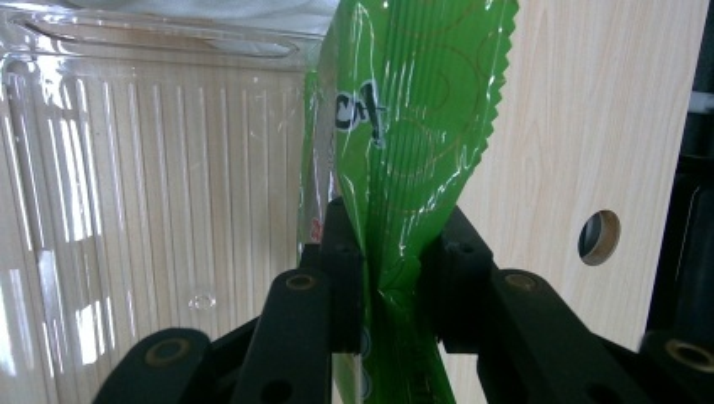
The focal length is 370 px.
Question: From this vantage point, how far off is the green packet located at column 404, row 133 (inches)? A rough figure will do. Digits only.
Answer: 3

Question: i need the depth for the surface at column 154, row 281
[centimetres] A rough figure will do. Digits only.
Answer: 19

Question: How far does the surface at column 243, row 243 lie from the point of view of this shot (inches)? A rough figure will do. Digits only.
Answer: 8

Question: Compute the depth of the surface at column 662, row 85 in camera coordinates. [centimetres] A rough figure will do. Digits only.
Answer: 29

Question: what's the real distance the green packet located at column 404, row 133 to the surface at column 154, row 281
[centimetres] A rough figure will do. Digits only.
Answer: 18

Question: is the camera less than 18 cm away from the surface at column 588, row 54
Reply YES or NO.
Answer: NO.

